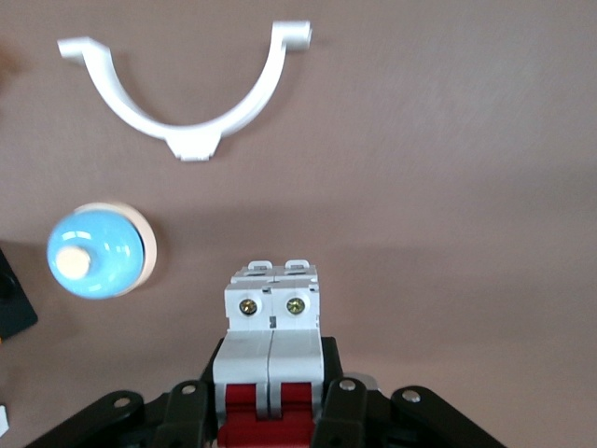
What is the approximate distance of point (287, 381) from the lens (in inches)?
4.54

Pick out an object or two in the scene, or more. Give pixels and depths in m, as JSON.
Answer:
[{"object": "breaker", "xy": [271, 313], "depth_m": 0.135}]

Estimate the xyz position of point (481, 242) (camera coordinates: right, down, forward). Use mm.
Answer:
(118, 11, 234)

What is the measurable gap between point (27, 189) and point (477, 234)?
311 mm

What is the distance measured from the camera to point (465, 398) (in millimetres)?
252

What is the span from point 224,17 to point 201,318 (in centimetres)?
20.2

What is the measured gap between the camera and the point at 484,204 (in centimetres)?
23.0

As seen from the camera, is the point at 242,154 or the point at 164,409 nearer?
the point at 164,409

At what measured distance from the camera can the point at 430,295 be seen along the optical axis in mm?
243

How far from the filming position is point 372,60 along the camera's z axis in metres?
0.222

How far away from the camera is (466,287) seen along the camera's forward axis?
9.44 inches

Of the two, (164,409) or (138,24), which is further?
(138,24)

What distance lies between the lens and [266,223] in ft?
0.801

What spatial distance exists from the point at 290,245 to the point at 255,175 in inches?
2.06

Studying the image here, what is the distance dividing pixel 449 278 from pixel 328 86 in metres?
0.148

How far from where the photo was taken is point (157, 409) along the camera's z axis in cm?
11.3

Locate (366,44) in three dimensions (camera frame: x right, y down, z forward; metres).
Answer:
(0.040, -0.112, 0.221)

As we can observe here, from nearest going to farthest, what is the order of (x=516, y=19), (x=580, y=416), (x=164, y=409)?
(x=164, y=409) < (x=516, y=19) < (x=580, y=416)
